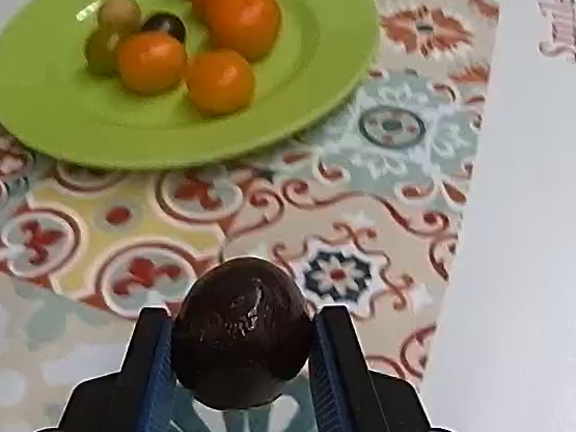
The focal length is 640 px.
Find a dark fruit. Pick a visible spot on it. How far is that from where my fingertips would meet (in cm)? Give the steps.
Where the fingertips would meet: pixel (248, 329), depth: about 12.9 cm
Dark fruit: pixel (242, 345), depth: about 10.9 cm
Ahead = object depth - fingertip depth = 10.9 - 12.9 = -2.0 cm
Right of the fingertips: about -0.1 cm
Down from the fingertips: about -0.3 cm
Distance = sqrt(ahead^2 + right^2 + down^2) = sqrt((-2.0)^2 + (-0.1)^2 + (-0.3)^2) = 2.0 cm
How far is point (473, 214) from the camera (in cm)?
26.4
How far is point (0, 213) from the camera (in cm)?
28.9
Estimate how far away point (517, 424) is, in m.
0.194
